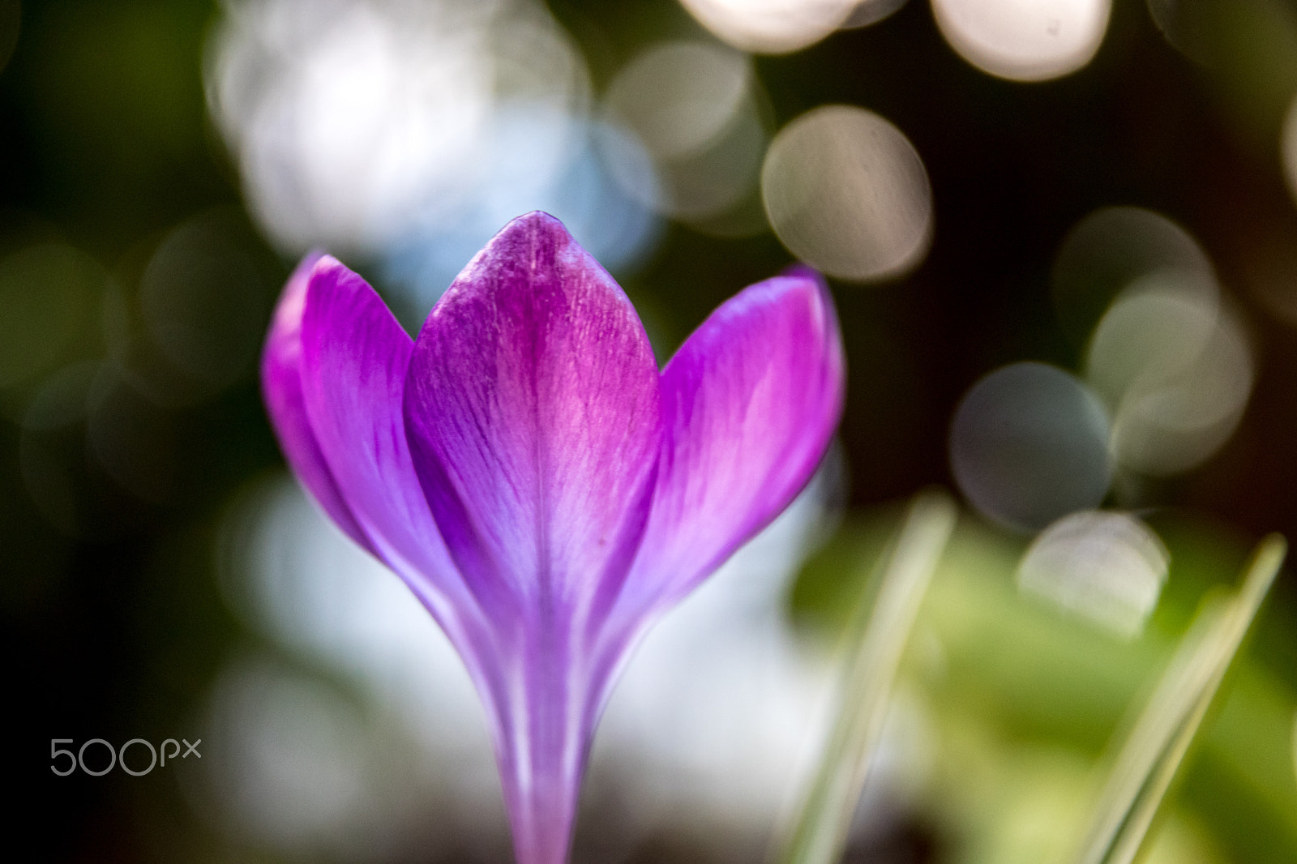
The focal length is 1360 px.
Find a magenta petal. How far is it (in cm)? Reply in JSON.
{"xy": [371, 432], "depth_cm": 9.3}
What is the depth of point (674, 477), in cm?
9.6
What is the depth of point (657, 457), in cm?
9.5
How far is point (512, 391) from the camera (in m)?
0.091
